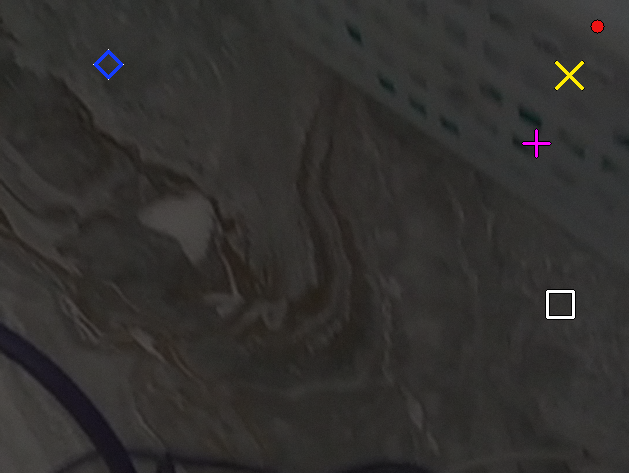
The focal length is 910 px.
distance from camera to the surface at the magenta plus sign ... 21.6 centimetres
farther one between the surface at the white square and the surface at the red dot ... the surface at the white square
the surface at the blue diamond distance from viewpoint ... 27.2 centimetres
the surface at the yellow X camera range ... 18.4 centimetres
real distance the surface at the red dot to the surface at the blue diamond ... 16.5 centimetres
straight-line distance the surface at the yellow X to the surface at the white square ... 7.3 centimetres
